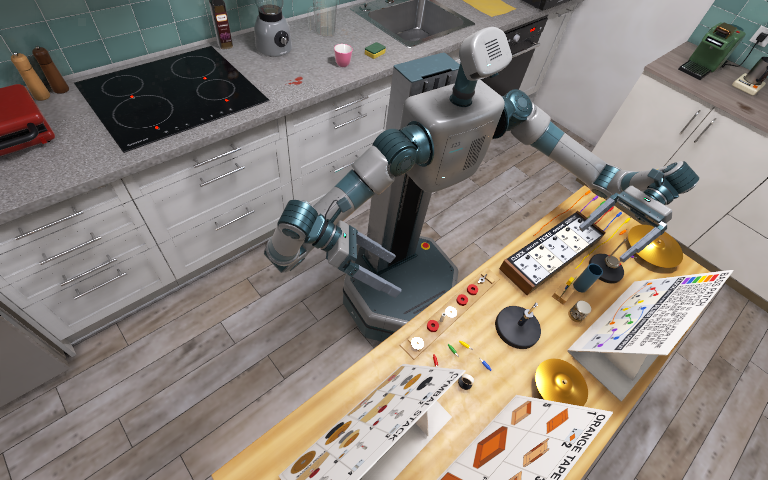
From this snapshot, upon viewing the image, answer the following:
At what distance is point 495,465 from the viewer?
0.95m

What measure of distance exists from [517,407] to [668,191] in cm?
69.7

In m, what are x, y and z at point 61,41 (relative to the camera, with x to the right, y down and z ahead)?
(-1.239, -0.763, 1.590)

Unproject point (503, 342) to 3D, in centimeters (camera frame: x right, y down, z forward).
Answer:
(36.7, 31.4, 126.9)

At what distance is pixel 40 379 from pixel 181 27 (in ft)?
5.37

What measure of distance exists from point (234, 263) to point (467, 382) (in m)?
1.59

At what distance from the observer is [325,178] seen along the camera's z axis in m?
2.31

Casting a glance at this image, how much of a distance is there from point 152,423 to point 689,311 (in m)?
2.02

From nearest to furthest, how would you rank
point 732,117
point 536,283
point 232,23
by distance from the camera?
point 536,283 < point 232,23 < point 732,117

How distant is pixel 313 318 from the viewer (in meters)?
2.15

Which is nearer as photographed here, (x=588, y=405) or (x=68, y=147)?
(x=588, y=405)

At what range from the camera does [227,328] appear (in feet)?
6.77

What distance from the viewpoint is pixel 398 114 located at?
4.452ft

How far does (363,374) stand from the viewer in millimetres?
1164

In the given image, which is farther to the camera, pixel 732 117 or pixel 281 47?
pixel 732 117

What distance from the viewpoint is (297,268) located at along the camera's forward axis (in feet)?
7.61

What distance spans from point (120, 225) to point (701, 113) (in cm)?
285.5

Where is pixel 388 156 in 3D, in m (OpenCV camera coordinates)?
(0.012, -0.231, 1.145)

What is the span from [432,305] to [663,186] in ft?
2.36

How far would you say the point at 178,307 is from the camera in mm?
2105

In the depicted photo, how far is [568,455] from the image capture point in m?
0.86

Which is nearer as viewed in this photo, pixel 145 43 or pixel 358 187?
pixel 358 187

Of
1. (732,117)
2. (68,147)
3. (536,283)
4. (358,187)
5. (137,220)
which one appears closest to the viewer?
(358,187)
